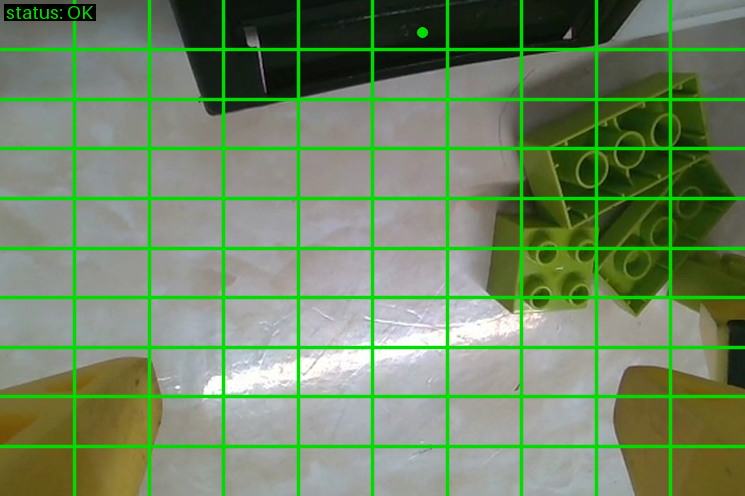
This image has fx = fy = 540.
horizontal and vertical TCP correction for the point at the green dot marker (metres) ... right: 0.008; up: 0.049
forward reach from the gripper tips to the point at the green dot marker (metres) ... 0.072
